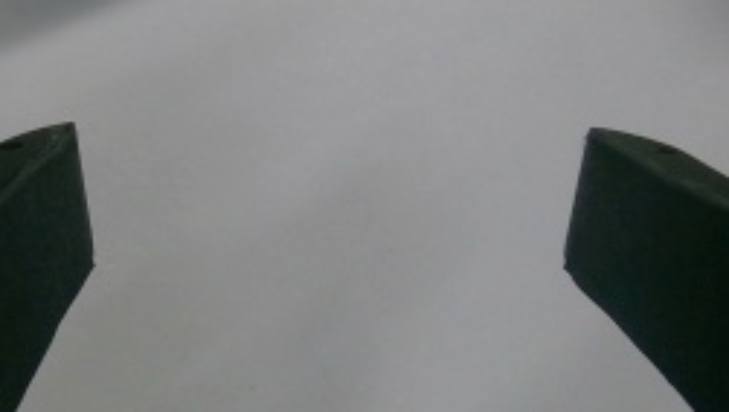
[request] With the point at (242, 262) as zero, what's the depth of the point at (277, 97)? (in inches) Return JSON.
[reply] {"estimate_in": 1.0}
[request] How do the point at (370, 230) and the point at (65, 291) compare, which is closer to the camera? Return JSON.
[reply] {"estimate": "point at (65, 291)"}
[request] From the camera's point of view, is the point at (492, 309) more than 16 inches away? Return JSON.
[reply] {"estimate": false}
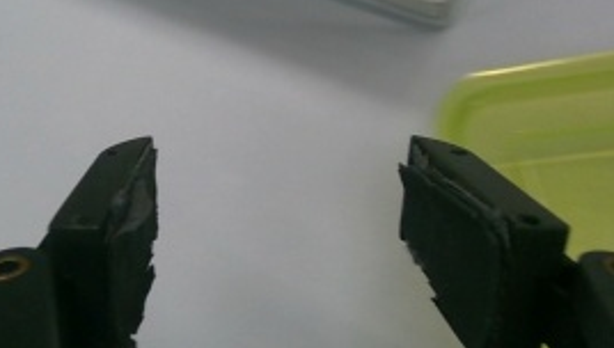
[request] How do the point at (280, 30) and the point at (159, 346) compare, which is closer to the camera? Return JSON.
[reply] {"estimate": "point at (159, 346)"}
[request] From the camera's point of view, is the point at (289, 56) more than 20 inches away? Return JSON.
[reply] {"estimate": false}
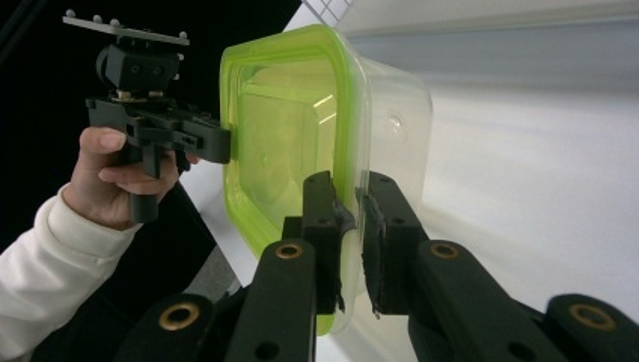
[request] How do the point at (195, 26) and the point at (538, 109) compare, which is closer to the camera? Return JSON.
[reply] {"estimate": "point at (538, 109)"}
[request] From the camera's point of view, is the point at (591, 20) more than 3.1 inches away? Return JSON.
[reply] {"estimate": true}
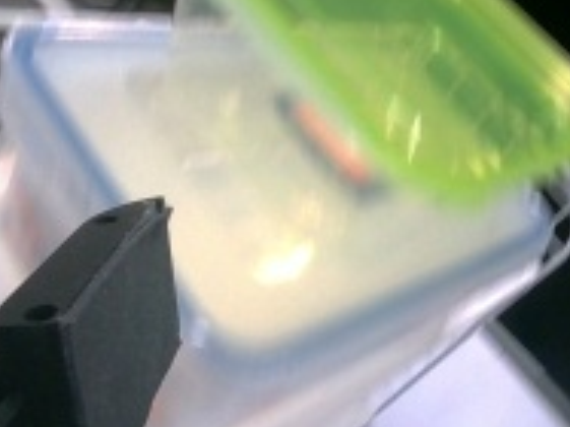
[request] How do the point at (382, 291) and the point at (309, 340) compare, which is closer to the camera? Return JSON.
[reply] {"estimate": "point at (309, 340)"}
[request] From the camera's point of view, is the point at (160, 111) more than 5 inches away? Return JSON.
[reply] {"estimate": true}
